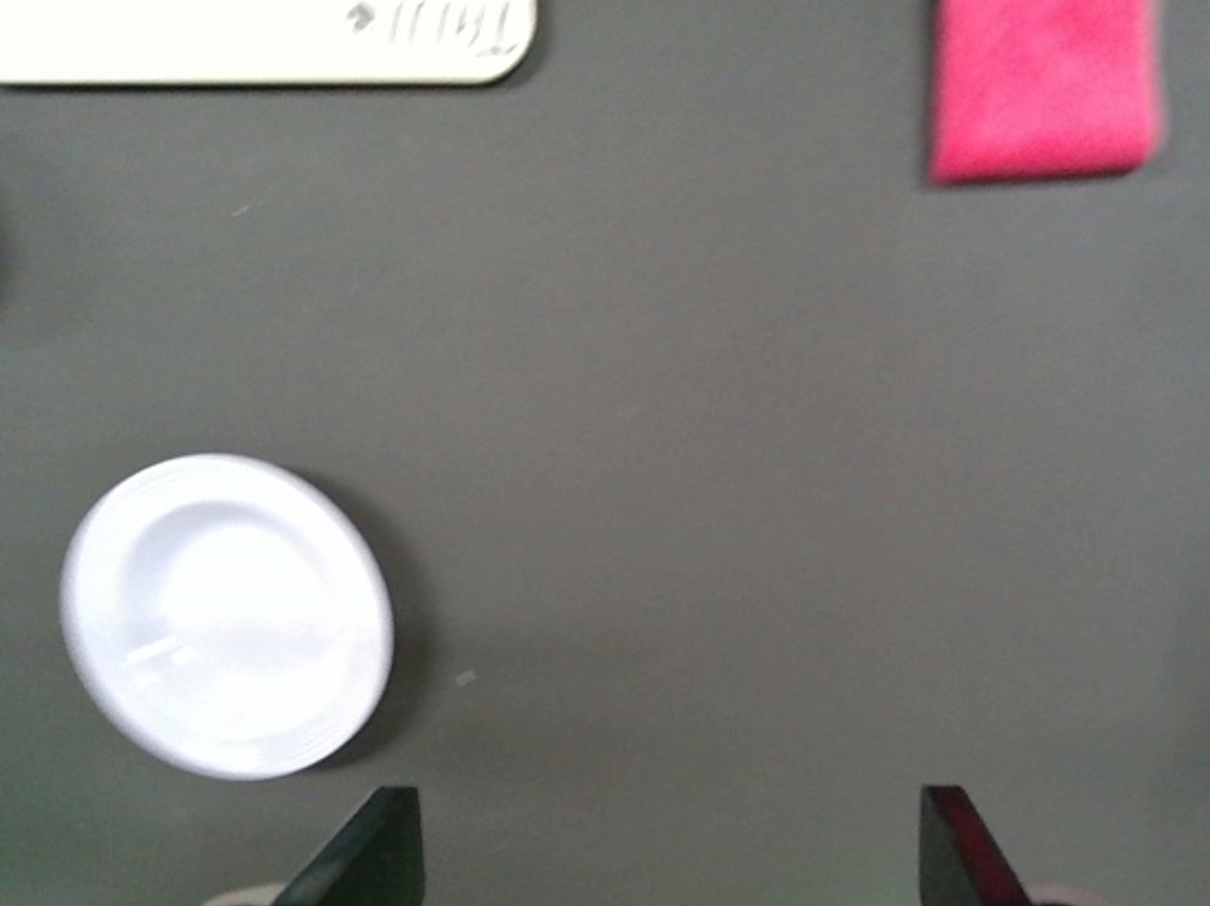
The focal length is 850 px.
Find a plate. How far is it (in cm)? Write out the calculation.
Position in the image: (227, 610)
Endpoints: (152, 468), (302, 767)
Span in pixels = √((302 - 152)² + (767 - 468)²) = 335 px
Physical span ≈ 22.0 cm
Distance = focal length · physical span / span in pixels = 850 · 22.0 / 335 = 55.8 cm
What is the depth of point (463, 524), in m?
0.568
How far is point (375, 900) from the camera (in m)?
0.130
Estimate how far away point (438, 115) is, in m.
0.518
